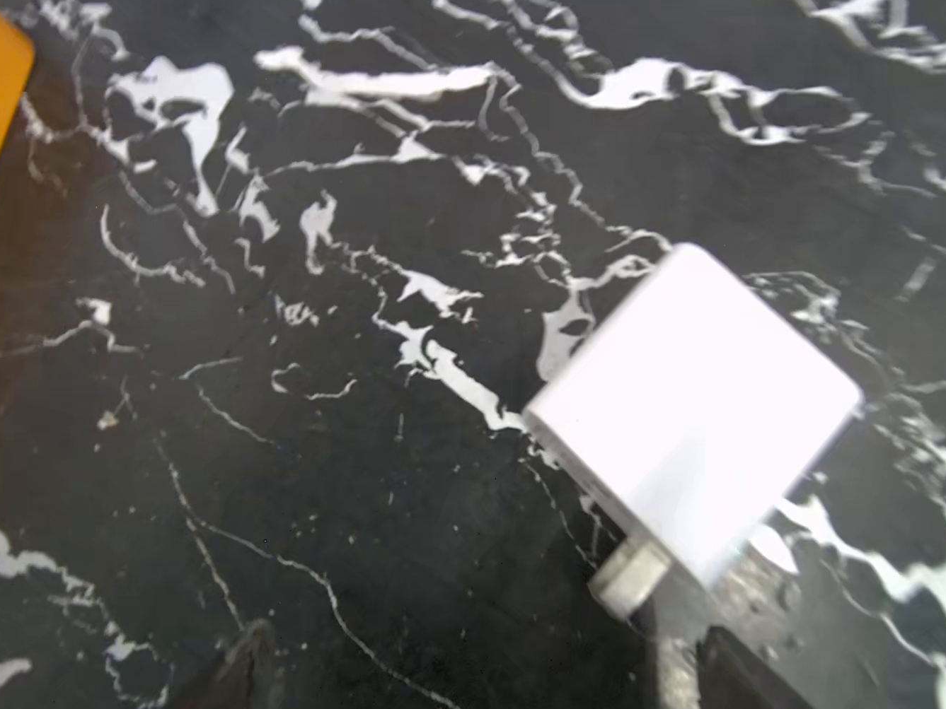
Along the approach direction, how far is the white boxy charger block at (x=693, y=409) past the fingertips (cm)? 2.2 centimeters
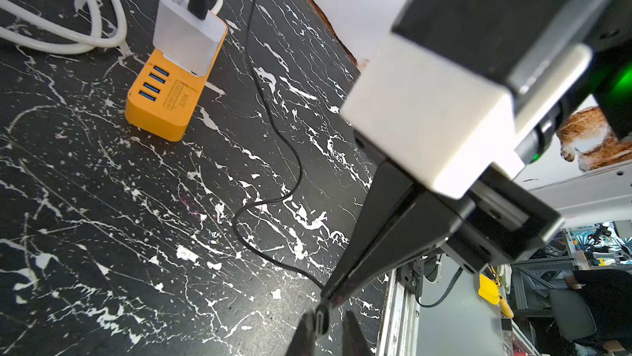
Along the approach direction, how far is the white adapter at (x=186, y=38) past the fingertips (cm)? 19.3 centimeters
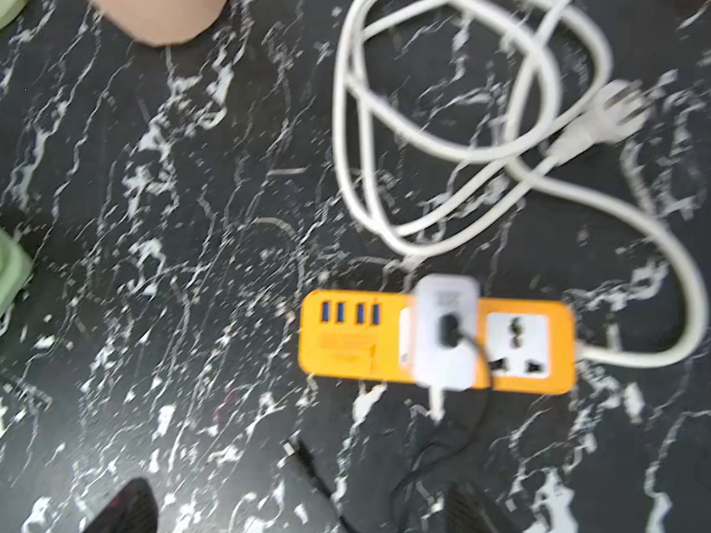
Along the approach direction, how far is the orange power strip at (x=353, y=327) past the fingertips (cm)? 15.2 centimeters
